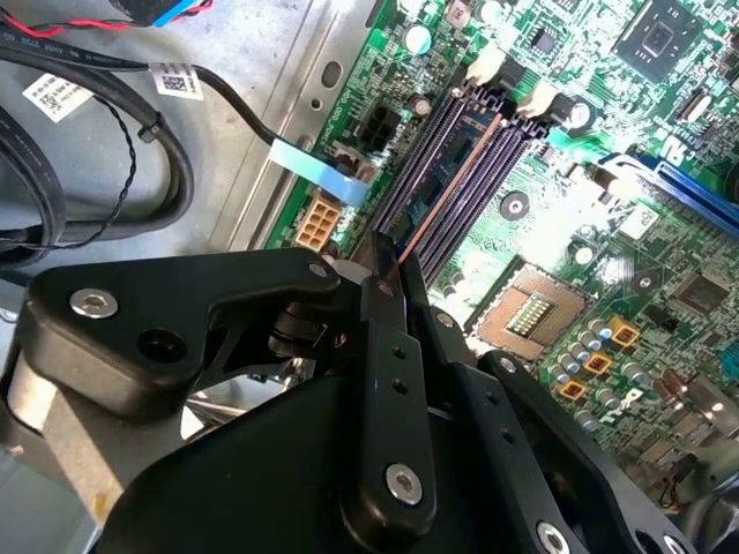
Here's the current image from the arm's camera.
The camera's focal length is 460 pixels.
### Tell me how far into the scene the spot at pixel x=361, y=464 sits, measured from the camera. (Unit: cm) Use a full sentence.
The distance between the lens and the spot at pixel x=361, y=464 is 6.3 centimeters.

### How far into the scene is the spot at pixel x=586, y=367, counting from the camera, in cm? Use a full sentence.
The spot at pixel x=586, y=367 appears at a camera distance of 21.6 centimeters.

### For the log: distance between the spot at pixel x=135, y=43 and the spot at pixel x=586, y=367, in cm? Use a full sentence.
From the spot at pixel x=135, y=43 to the spot at pixel x=586, y=367 it is 23.1 centimeters.

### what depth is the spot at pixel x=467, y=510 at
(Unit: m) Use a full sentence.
The z-distance from the camera to the spot at pixel x=467, y=510 is 0.071 meters.

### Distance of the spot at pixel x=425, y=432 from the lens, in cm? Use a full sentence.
From the lens, the spot at pixel x=425, y=432 is about 7.4 centimeters away.

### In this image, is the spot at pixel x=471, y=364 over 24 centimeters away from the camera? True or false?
False

